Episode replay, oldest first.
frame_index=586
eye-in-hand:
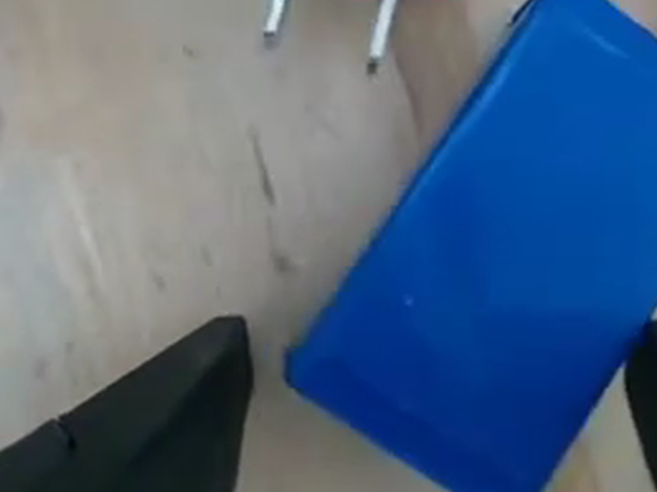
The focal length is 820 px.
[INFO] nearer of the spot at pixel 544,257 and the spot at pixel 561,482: spot at pixel 544,257
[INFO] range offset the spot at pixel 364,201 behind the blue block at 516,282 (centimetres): 2.1
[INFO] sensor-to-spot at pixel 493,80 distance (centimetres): 9.6
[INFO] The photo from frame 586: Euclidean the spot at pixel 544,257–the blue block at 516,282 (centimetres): 0.4
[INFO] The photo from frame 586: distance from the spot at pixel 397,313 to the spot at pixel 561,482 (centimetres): 4.3
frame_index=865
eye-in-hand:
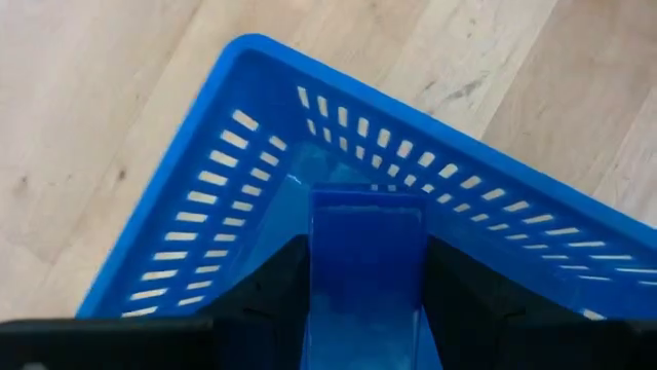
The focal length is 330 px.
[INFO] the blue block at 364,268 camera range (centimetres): 9.3
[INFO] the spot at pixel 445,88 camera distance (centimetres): 14.5
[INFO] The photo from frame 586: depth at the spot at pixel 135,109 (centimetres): 11.2
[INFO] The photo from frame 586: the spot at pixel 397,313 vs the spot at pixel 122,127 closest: spot at pixel 397,313
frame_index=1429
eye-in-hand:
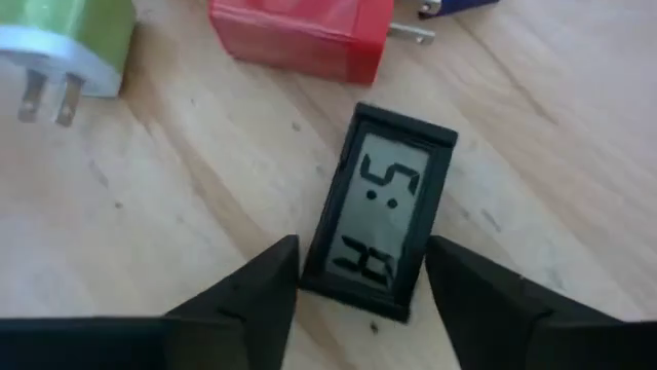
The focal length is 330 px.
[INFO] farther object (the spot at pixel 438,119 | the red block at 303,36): spot at pixel 438,119
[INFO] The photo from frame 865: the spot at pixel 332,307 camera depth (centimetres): 9.5
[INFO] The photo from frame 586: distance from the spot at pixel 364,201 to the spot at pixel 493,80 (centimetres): 2.7
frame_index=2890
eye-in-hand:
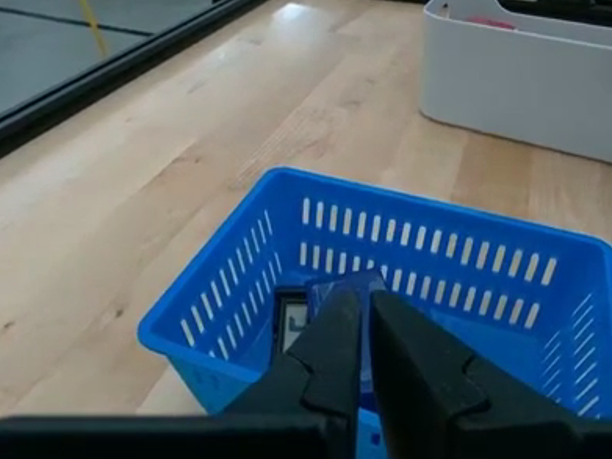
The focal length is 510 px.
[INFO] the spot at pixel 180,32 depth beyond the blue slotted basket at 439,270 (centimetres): 29.7
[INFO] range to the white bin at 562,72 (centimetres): 33.5
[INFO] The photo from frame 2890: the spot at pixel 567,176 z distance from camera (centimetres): 35.5
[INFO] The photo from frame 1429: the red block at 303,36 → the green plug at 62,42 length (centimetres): 7.1
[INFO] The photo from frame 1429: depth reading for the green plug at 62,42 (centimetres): 9.7
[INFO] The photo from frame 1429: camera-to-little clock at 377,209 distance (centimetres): 10.4
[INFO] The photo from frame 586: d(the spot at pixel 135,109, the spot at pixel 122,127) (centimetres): 0.3
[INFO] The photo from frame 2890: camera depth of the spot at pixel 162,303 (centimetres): 18.9
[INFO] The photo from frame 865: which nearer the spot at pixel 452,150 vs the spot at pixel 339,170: spot at pixel 452,150
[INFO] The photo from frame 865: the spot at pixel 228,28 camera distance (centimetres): 16.0
